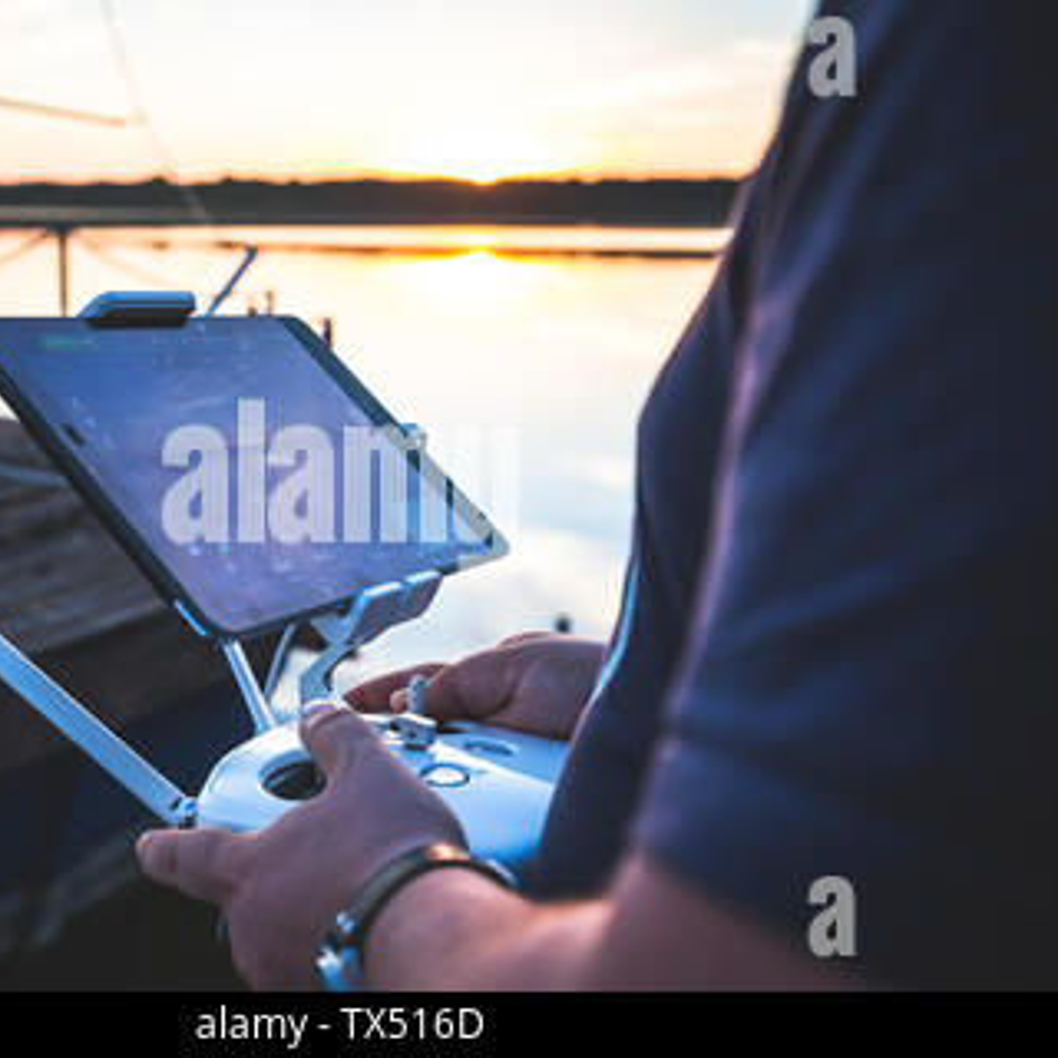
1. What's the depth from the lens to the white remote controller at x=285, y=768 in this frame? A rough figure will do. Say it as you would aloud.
Sixty-three centimetres
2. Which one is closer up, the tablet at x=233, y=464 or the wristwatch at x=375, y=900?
The wristwatch
